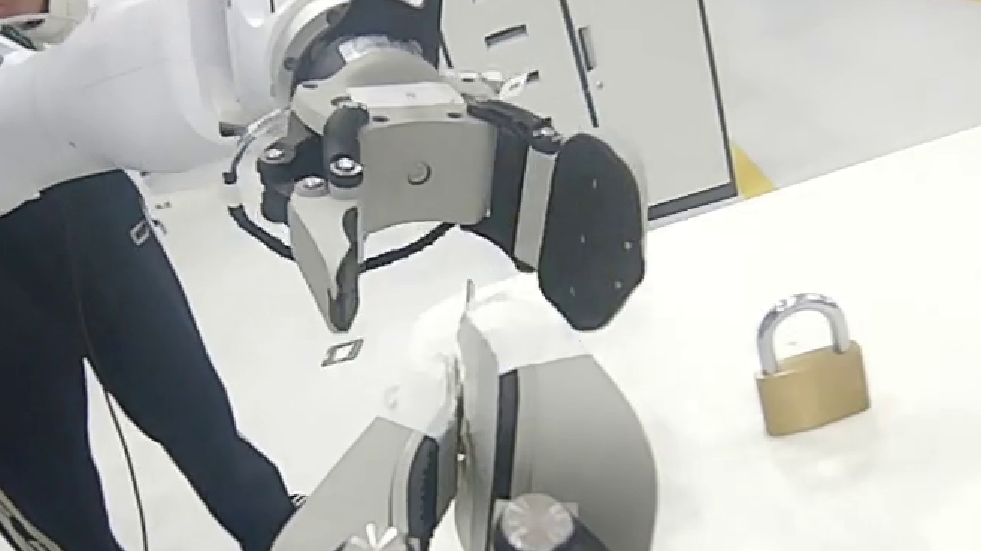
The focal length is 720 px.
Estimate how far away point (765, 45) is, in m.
3.46
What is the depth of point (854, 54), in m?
2.97
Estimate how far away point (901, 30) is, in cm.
306.9
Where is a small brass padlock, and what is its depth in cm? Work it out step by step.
Pixel: (808, 390)
Edges: (758, 373), (860, 350)
Apparent span = sqrt((860 - 758)^2 + (373 - 350)^2) = 105 px
Physical span: about 4.2 cm
Depth = focal length * physical span / apparent span = 720 * 4.2 / 105 = 28.8 cm
